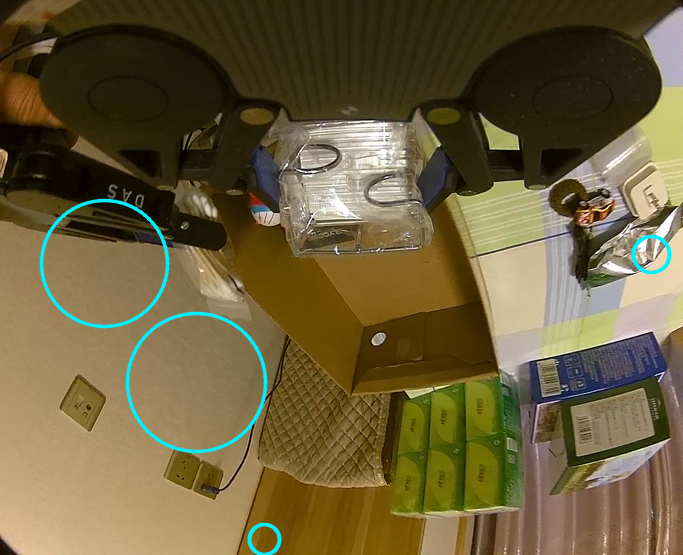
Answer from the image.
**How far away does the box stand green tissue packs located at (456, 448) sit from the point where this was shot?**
19.7 inches

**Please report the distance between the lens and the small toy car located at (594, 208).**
10.9 inches

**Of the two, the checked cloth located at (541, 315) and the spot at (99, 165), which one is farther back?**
the checked cloth located at (541, 315)

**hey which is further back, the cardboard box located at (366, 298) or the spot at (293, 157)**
the cardboard box located at (366, 298)

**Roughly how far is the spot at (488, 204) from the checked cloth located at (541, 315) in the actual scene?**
8.7 inches

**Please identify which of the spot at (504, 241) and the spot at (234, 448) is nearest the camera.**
the spot at (504, 241)

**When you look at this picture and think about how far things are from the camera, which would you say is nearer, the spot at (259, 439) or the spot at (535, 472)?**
the spot at (259, 439)

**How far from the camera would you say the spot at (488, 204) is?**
13.4 inches

